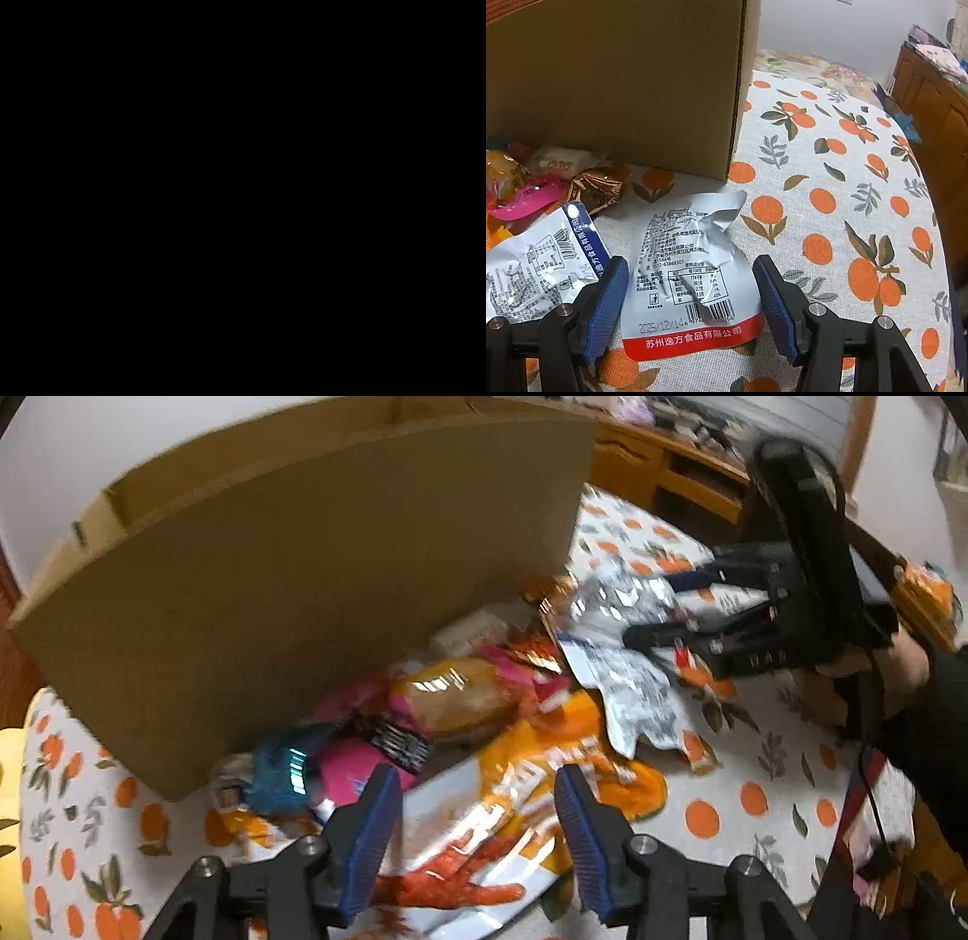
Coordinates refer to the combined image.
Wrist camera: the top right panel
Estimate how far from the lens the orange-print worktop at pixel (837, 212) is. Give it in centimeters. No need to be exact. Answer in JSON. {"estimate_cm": 16}
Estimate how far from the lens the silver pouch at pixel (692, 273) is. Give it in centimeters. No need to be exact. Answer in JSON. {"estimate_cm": 10}
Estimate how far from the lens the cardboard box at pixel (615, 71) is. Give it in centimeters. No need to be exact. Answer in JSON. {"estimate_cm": 11}
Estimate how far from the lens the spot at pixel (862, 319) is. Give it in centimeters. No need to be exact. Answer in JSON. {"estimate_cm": 11}
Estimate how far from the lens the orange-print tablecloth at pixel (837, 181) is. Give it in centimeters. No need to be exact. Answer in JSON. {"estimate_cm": 18}
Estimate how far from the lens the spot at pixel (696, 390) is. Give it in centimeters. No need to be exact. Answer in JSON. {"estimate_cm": 9}
